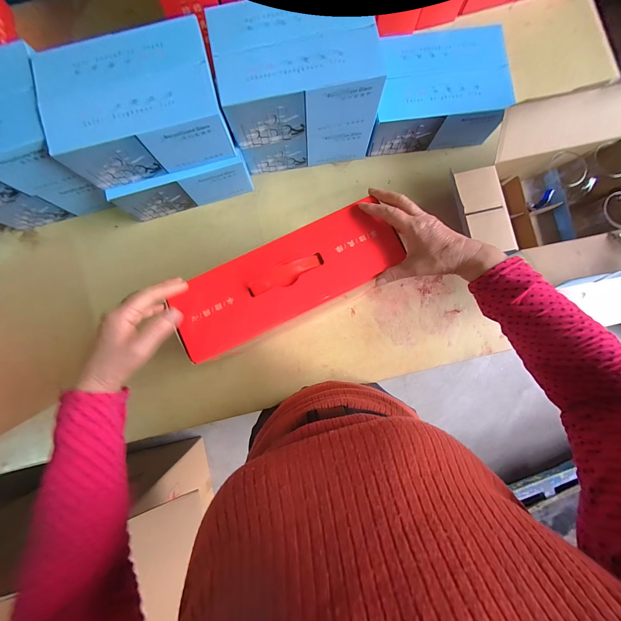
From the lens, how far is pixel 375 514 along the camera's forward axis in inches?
7.47

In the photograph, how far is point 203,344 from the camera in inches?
14.43

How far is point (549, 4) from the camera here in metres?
0.690

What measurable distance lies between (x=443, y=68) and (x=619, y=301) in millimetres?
753

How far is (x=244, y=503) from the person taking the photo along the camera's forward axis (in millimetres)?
220

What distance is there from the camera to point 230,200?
674 mm

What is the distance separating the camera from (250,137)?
21.11 inches

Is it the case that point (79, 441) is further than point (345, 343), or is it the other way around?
point (345, 343)

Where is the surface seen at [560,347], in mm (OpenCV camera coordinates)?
(271, 41, 287)

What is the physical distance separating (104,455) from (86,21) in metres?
1.103

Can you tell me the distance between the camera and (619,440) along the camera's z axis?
232mm

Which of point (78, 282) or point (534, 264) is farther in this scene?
point (78, 282)

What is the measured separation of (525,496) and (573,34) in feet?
4.836

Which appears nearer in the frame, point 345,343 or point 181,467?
point 345,343

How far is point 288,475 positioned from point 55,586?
0.787 ft

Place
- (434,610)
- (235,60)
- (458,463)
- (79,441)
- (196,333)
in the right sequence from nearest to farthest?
(434,610) → (458,463) → (79,441) → (196,333) → (235,60)

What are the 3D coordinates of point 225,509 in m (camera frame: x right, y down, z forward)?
(-0.072, 0.169, 0.224)

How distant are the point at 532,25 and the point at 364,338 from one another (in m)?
0.932

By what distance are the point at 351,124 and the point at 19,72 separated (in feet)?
1.933

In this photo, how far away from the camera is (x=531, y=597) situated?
143mm

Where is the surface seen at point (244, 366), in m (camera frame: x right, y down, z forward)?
(-0.156, 0.133, 0.630)

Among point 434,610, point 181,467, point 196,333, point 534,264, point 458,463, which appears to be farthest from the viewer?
point 181,467

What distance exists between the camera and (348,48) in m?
0.463
